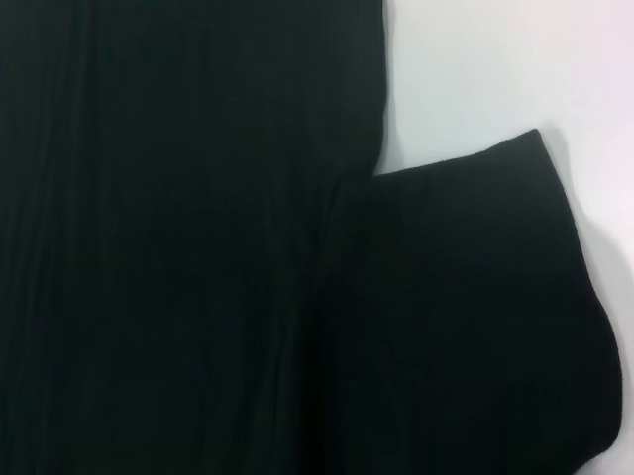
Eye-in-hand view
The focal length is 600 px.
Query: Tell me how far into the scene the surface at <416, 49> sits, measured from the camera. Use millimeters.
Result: 286 mm
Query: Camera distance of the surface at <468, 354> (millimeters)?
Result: 234 mm
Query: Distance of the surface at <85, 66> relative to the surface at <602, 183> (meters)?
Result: 0.353 m
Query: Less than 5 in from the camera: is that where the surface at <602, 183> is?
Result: no
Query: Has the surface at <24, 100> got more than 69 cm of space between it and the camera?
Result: no
